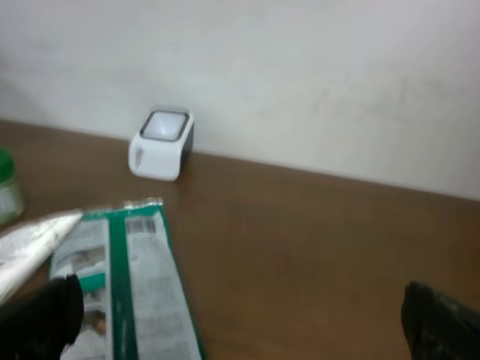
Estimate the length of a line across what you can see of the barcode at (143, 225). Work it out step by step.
True size: about 3.5 cm
Edge pixels: (126, 225), (154, 225)
Size in the image = 154 - 126 = 28 px
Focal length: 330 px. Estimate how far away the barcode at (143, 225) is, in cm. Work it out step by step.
Distance = focal length * true size / size in the image = 330 * 3.5 / 28 = 41.2 cm
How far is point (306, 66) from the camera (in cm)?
55.5
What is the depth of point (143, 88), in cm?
64.7
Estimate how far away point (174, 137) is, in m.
0.56
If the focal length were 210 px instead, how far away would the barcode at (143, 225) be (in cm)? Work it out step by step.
Distance = focal length * true size / size in the image = 210 * 3.5 / 28 = 26.2 cm
